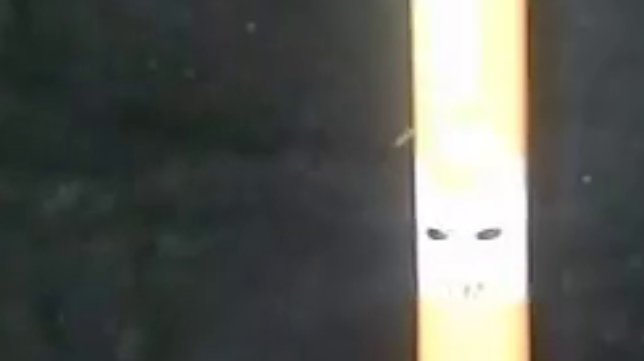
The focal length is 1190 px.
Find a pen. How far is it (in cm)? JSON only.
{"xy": [471, 198], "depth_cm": 12.1}
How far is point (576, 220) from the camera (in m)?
0.13
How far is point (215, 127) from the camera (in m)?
0.13
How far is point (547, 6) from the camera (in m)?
0.12
